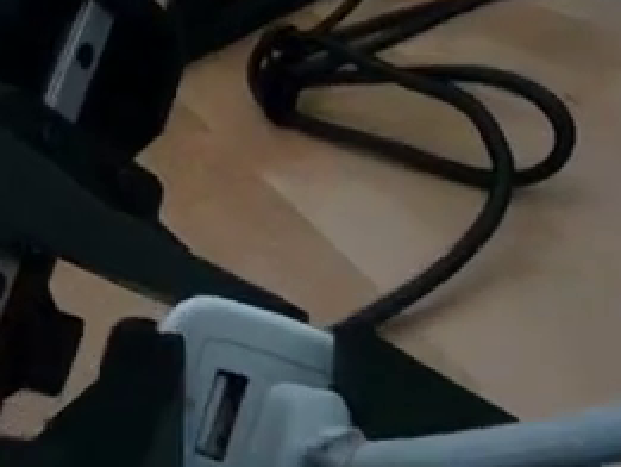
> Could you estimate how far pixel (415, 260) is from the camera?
approximately 0.373 m
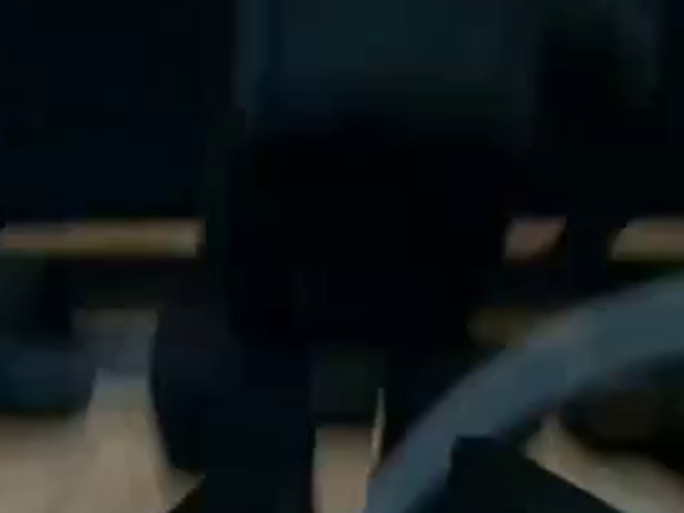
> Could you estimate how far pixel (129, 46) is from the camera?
approximately 1.064 m
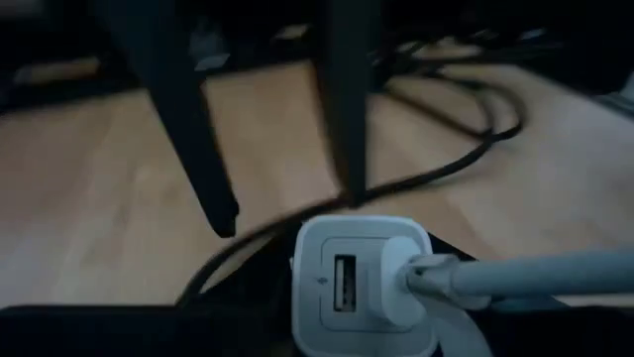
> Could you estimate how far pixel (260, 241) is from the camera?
approximately 0.254 m
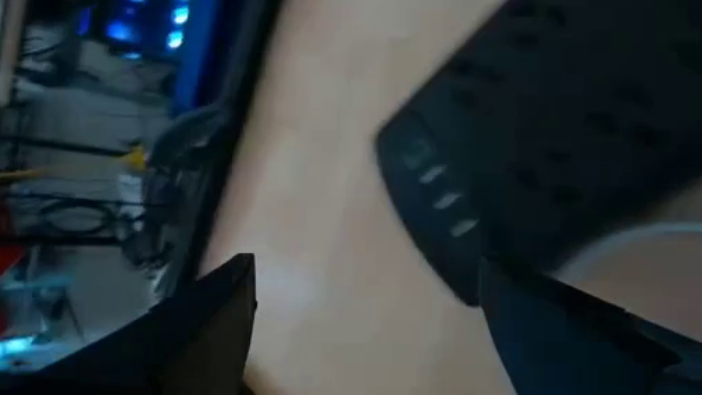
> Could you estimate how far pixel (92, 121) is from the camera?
approximately 2.600 m
